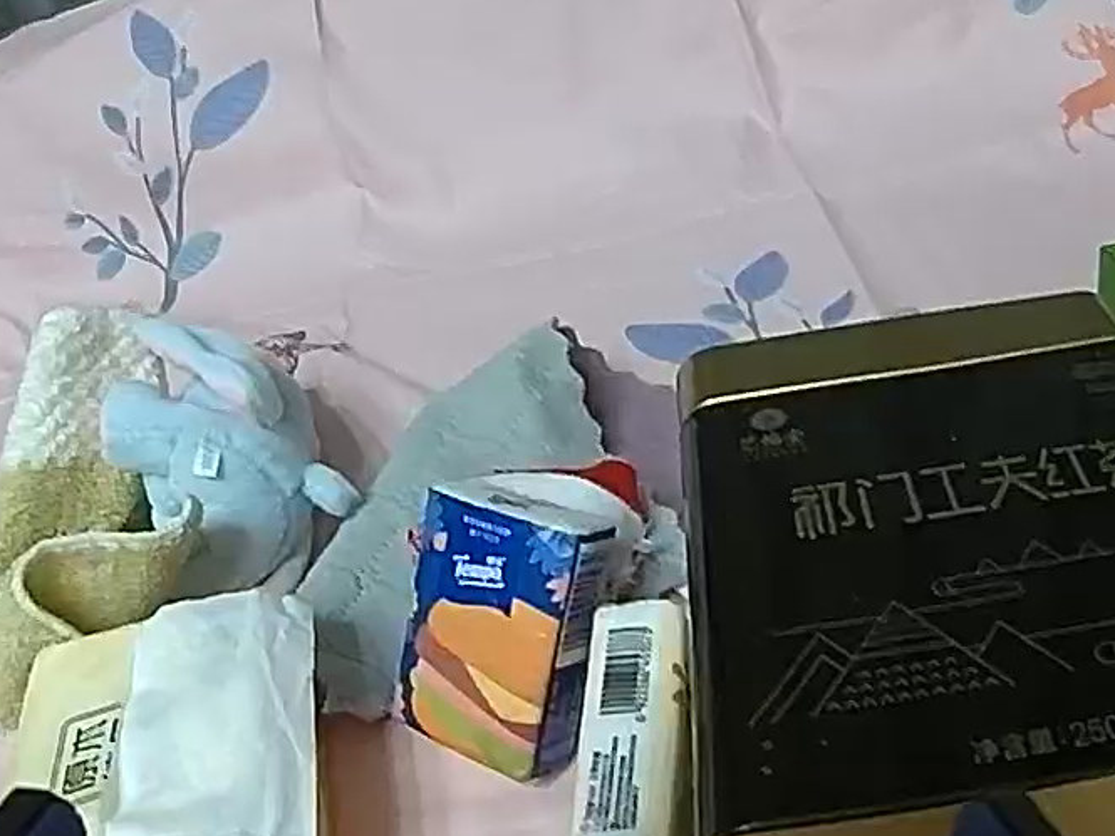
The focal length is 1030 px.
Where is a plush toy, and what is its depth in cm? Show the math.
Location: (240, 449)
Edges: (146, 491), (307, 404)
Size in the image = sqrt((307 - 146)**2 + (491 - 404)**2) = 183 px
Real size ~ 6.8 cm
Distance from the camera = focal length * real size / size in the image = 1030 * 6.8 / 183 = 38.3 cm
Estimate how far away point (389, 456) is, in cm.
41.2
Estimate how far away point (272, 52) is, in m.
0.579
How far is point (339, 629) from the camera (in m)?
0.341
